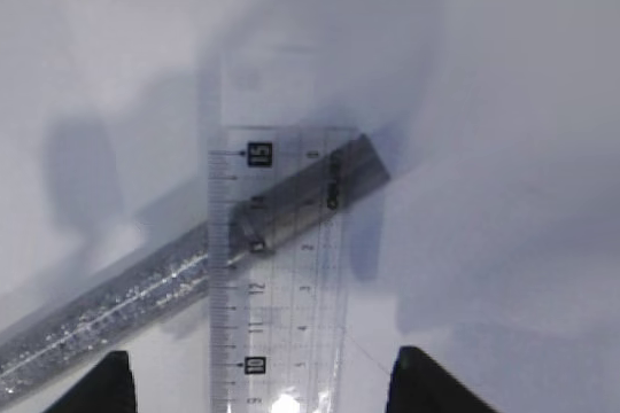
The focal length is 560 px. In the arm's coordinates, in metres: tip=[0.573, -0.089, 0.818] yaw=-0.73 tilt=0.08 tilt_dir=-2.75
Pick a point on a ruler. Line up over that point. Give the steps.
Ruler: at (274, 373)
Spot straight below the gripper: (261, 305)
Offset right in the picture ≈ 0.004 m
Offset up in the picture ≈ -0.021 m
Picture right, in the arm's axes = (cos(yaw), sin(yaw)) = (cos(-0.73), sin(-0.73)) = (0.745, -0.667)
Picture up, in the arm's axes = (-sin(yaw), cos(yaw)) = (0.667, 0.745)
Move = offset right × picture right + offset up × picture up = 0.004 × (0.745, -0.667) + (-0.021) × (0.667, 0.745) = (-0.011, -0.018) m
Target = tip + move = (0.573, -0.089) + (-0.011, -0.018) = (0.562, -0.107) m
Distance to move = √((-0.011)² + (-0.018)²) = 0.021 m
Lined up before moving (within 0.02 m)? 0.021 ≥ 0.02, so no
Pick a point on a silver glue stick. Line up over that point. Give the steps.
Silver glue stick: at (103, 320)
Spot straight below the gripper: (261, 305)
Offset right in the picture ≈ -0.039 m
Offset up in the picture ≈ -0.001 m
Picture right, in the arm's axes = (cos(yaw), sin(yaw)) = (cos(-0.73), sin(-0.73)) = (0.745, -0.667)
Picture up, in the arm's axes = (-sin(yaw), cos(yaw)) = (0.667, 0.745)
Move = offset right × picture right + offset up × picture up = -0.039 × (0.745, -0.667) + (-0.001) × (0.667, 0.745) = (-0.030, 0.025) m
Target = tip + move = (0.573, -0.089) + (-0.030, 0.025) = (0.543, -0.064) m
Distance to move = √((-0.030)² + 0.025²) = 0.039 m
Lined up before moving (within 0.02 m)? 0.039 ≥ 0.02, so no
